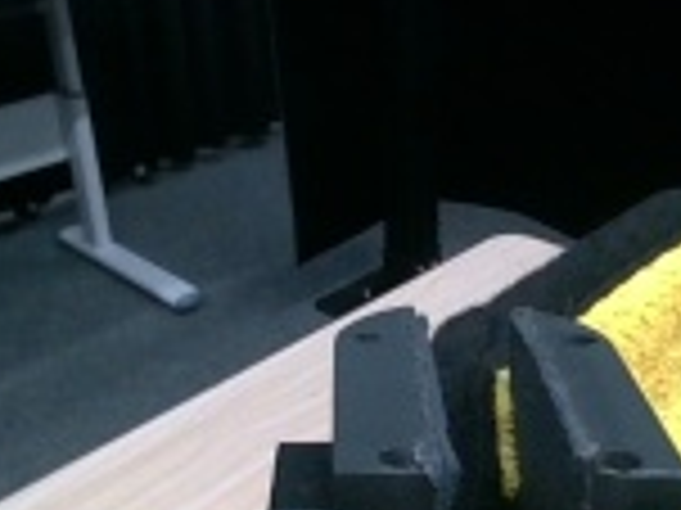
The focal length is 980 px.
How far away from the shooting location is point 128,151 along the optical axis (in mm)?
2878

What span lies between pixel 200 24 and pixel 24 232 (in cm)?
80.9

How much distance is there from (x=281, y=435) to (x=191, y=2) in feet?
8.139

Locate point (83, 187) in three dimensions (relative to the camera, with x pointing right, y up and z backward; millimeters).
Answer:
(-610, 158, -2363)

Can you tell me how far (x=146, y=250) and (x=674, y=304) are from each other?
2.379 meters

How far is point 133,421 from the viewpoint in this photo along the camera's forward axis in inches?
71.42

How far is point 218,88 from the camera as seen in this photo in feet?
9.974

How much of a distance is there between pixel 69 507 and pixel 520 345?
0.476 meters

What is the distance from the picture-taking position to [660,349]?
0.162 meters

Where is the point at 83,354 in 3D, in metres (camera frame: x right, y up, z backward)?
(-0.531, -0.208, -2.033)

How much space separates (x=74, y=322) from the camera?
216.6cm

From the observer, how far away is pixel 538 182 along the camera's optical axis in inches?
51.66

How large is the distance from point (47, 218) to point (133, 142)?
356 millimetres

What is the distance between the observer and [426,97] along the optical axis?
4.584 ft

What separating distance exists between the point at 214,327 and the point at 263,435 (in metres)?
1.549

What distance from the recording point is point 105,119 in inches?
110.15

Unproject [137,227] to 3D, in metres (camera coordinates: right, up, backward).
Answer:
(-0.531, 0.068, -2.601)

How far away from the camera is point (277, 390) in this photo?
24.39 inches
